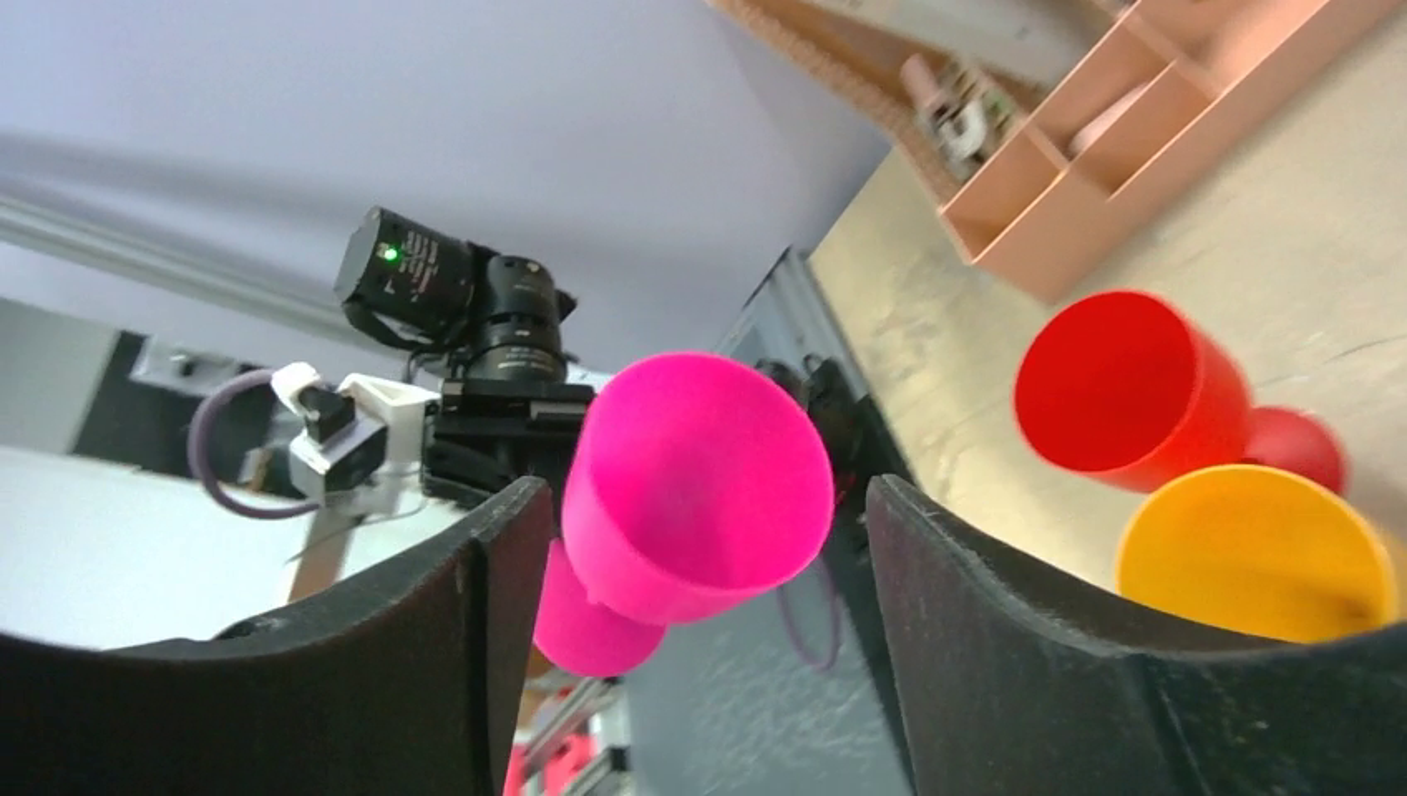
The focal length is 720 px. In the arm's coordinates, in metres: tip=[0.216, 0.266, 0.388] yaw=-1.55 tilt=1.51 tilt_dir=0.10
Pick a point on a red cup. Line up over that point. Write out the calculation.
Red cup: pixel (1130, 398)
Spot straight below the gripper: (1373, 694)
Gap right in the picture ≈ -0.014 m
Gap up in the picture ≈ 0.132 m
Picture right, in the arm's axes = (cos(yaw), sin(yaw)) = (cos(-1.55), sin(-1.55)) = (0.021, -1.000)
Picture up, in the arm's axes = (-sin(yaw), cos(yaw)) = (1.000, 0.021)
Move = gap right × picture right + gap up × picture up = -0.014 × (0.021, -1.000) + 0.132 × (1.000, 0.021) = (0.132, 0.017) m
Goal = tip + move = (0.216, 0.266) + (0.132, 0.017) = (0.348, 0.283) m
Distance to move = √(0.132² + 0.017²) = 0.133 m
Already lined up (within 0.02 m)? 0.133 ≥ 0.02, so no
